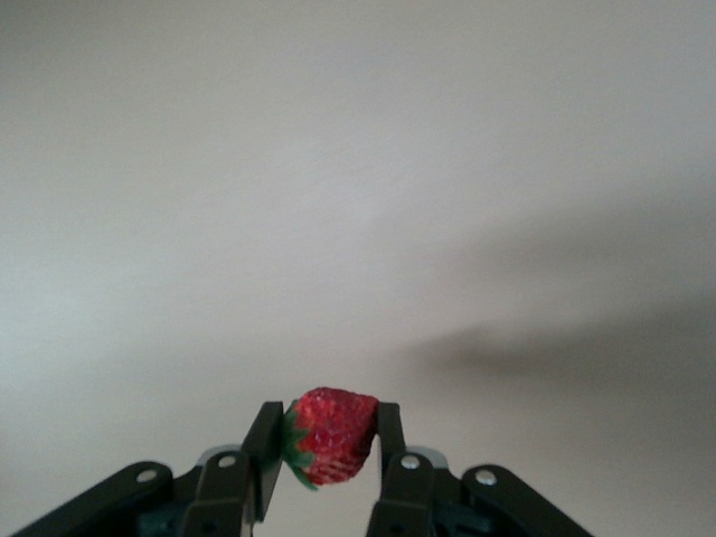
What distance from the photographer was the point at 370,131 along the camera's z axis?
245 millimetres

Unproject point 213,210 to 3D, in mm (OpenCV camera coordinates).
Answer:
(-96, -38, 279)

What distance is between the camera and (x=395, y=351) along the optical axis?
25.9cm

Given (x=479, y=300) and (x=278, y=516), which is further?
(x=278, y=516)

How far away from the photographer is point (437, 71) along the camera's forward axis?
230 mm

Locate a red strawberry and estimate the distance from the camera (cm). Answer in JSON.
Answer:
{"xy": [330, 434], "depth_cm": 14.2}

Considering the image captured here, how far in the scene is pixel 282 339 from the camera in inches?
10.99

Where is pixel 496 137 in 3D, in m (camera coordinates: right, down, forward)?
(0.071, -0.070, 0.227)

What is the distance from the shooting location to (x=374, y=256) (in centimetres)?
25.5

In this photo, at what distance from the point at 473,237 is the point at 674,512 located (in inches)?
7.13

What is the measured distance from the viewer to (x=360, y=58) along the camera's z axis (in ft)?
0.789

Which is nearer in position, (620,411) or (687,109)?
(687,109)

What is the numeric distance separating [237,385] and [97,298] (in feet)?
0.414

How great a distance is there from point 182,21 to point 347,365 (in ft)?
0.776

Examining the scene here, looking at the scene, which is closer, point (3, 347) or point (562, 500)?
point (562, 500)

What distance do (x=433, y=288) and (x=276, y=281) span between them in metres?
0.098

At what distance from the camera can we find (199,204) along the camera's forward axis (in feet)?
0.923

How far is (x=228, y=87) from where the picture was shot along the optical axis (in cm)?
26.4
